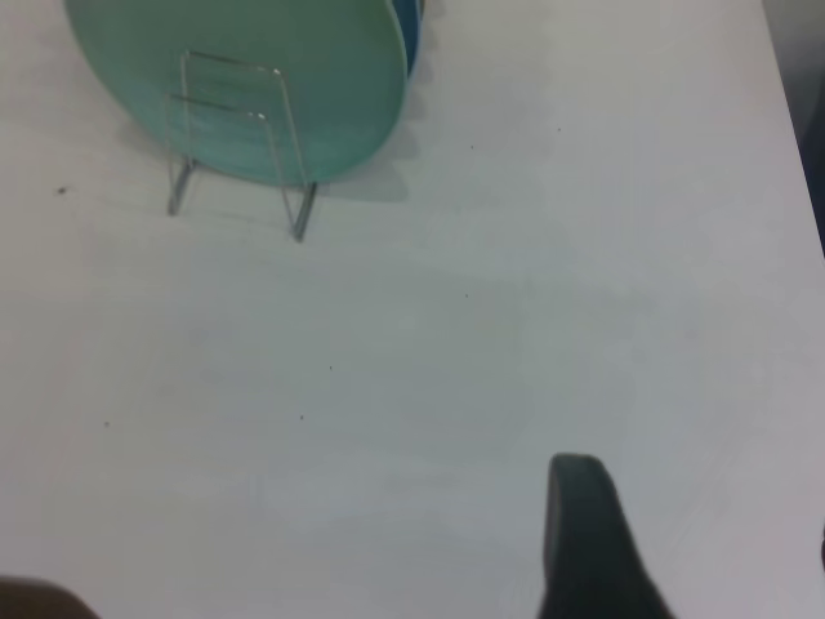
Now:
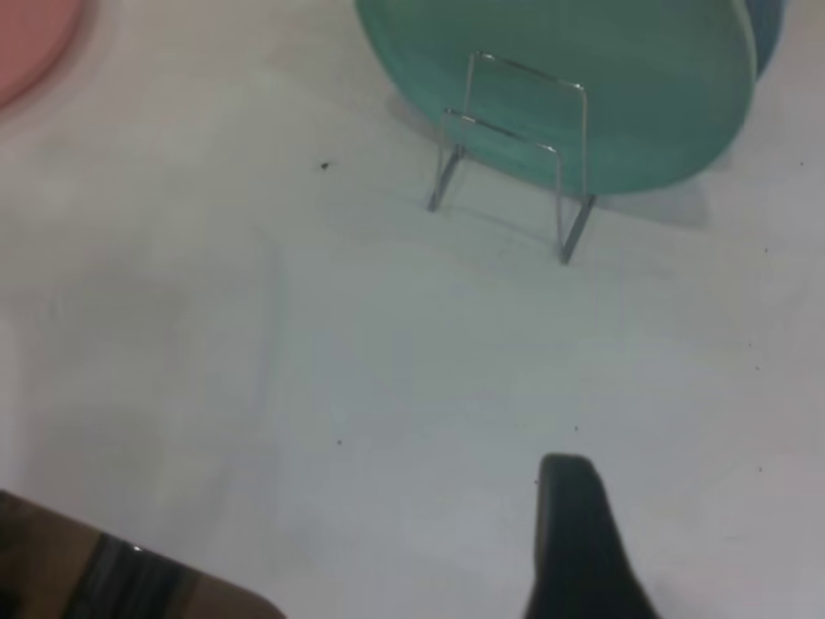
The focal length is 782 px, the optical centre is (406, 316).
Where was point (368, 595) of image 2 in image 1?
[158, 551]
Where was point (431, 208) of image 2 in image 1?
[171, 212]
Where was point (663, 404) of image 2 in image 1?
[398, 335]
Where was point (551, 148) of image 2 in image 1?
[268, 146]
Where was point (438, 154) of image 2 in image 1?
[169, 166]
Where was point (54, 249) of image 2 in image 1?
out of view
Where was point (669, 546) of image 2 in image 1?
[423, 443]
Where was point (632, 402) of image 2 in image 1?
[373, 339]
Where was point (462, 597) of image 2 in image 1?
[250, 530]
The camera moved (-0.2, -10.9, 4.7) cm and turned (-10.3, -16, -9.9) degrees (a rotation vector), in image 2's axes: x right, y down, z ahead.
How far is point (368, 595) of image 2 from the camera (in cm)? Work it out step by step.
In image 1: (158, 551)
Lens distortion: small
Without the rotation = (158, 551) rotated by (10.3, 16, 9.9) degrees = (366, 372)
Shift in y = 372 - 595 = -223 px
Pixels from centre = 372 - 316 = 56 px
Depth = (focal length * move down - pixels from centre * move ahead) / shift = (782 * (-10.9) - 56 * 4.7) / (-223) = (-8523.8 - 263.2) / (-223) = -8787 / (-223) = 39.4 cm
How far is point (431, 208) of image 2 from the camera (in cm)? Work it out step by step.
In image 1: (171, 212)
Lens distortion: small
Without the rotation = (171, 212) rotated by (10.3, 16, 9.9) degrees = (424, 50)
Shift in y = 50 - 208 = -158 px
Pixels from centre = 50 - 316 = -266 px
Depth = (focal length * move down - pixels from centre * move ahead) / shift = (782 * (-10.9) - (-266) * 4.7) / (-158) = (-8523.8 - (-1250.2)) / (-158) = -7273.6 / (-158) = 46.0 cm
